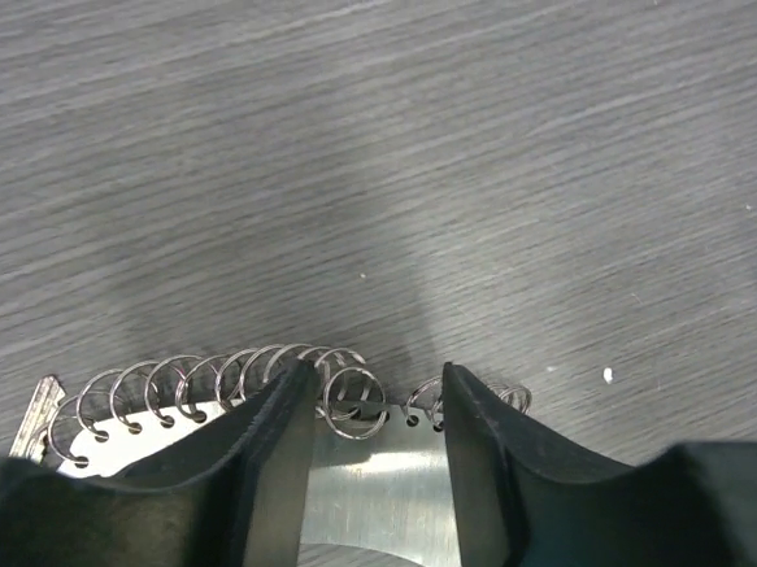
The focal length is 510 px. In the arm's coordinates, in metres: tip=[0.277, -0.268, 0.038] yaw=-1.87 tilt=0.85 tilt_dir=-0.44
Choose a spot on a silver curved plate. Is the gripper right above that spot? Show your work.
Silver curved plate: at (375, 487)
Going straight down, the gripper lands at: (368, 367)
Offset right in the picture ≈ 0.002 m
Offset up in the picture ≈ -0.041 m
Picture right, in the arm's axes = (cos(yaw), sin(yaw)) = (cos(-1.87), sin(-1.87)) = (-0.295, -0.956)
Picture up, in the arm's axes = (-sin(yaw), cos(yaw)) = (0.956, -0.295)
Move = offset right × picture right + offset up × picture up = 0.002 × (-0.295, -0.956) + (-0.041) × (0.956, -0.295) = (-0.040, 0.010) m
Target = tip + move = (0.277, -0.268) + (-0.040, 0.010) = (0.237, -0.258) m
Length of the move = √((-0.040)² + 0.010²) = 0.041 m
Lined up (within 0.02 m)? 0.041 ≥ 0.02, so no
